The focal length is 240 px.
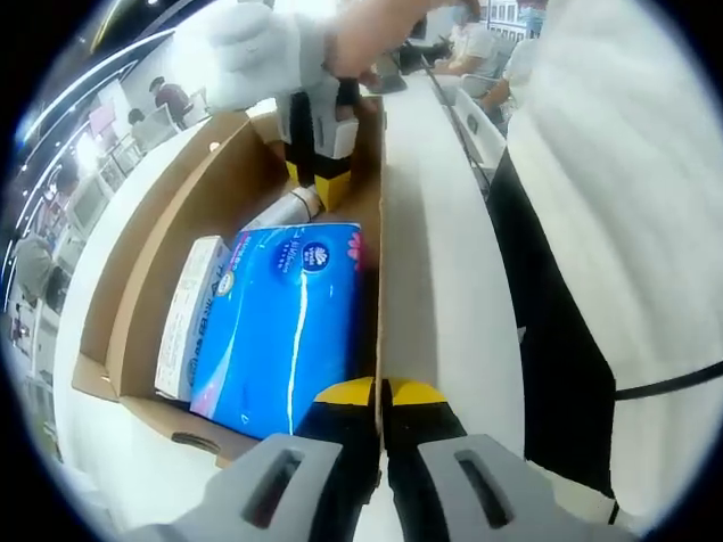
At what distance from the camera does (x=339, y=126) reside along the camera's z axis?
0.472ft

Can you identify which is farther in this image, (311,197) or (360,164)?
(360,164)

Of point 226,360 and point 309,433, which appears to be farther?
point 226,360

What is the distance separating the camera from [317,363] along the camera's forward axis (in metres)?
0.106

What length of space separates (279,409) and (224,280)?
0.285 ft

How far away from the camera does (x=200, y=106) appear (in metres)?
2.512

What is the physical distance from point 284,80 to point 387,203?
0.506 feet

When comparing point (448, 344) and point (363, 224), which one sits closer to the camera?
point (448, 344)

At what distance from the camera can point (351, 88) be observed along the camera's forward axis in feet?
0.421

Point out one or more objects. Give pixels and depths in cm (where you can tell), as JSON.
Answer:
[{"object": "slim white carton", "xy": [191, 311], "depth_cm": 12.1}, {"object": "open cardboard shoe box", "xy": [145, 281]}, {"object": "blue soft tissue pack", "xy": [287, 326], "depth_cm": 11.5}, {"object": "white tube", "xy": [292, 208], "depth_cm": 20.2}, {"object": "dark strap", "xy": [672, 384]}]

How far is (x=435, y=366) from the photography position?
149 millimetres

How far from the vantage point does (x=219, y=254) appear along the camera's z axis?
14.8 centimetres

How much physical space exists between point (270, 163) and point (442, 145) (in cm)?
22.4

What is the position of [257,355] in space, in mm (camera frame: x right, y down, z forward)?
(-53, 42, 108)

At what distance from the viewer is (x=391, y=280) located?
188 mm

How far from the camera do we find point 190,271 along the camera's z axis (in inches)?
5.35

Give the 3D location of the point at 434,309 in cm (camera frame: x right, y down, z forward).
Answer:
(5.4, 2.8, 17.1)
